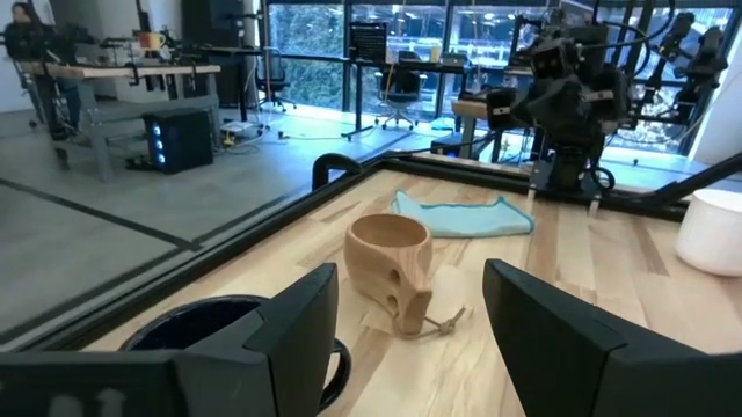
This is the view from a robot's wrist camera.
**Give me the fingertip distance to the wooden cup at (387, 249). In cm, please. Reply in plain English.**
I'd put it at 24.3 cm.

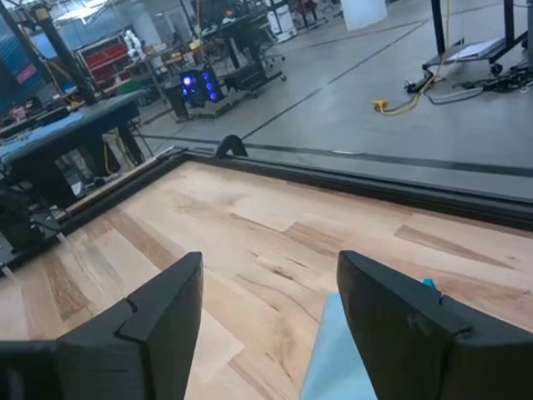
**Give me the fingertip distance to the cloth at (337, 381). In cm, please. Reply in plain English.**
I'd put it at 17.6 cm.

